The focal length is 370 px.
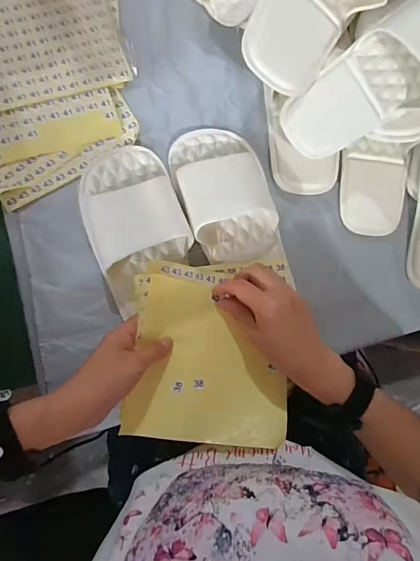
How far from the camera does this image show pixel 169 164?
0.419 m

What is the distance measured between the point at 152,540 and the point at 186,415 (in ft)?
0.426

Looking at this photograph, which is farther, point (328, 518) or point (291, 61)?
point (291, 61)

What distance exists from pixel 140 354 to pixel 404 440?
284 millimetres

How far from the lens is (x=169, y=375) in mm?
378

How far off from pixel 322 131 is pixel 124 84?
0.227 m

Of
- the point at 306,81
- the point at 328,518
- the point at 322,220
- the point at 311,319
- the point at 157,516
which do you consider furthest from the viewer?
the point at 322,220

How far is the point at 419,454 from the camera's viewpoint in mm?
361

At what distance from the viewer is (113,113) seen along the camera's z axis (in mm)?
419

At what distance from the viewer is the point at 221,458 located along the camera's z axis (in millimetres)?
366

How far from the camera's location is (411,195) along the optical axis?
452 millimetres

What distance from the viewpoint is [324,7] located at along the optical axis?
0.399 metres

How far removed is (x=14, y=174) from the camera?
15.75 inches

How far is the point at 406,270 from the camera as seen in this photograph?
0.450 meters

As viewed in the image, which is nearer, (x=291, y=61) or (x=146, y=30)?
(x=291, y=61)

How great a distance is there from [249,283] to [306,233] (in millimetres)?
120

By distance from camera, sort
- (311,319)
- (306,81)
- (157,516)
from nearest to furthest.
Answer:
(157,516)
(311,319)
(306,81)

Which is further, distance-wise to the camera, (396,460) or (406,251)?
(406,251)

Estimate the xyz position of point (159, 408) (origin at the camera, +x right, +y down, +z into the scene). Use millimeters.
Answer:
(-50, 128, 367)

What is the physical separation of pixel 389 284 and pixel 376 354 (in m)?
0.688

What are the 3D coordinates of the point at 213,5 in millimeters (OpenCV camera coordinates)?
(5, -311, 427)

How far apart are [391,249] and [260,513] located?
0.342 m

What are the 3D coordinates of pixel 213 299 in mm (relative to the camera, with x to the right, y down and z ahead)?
(5, 21, 404)
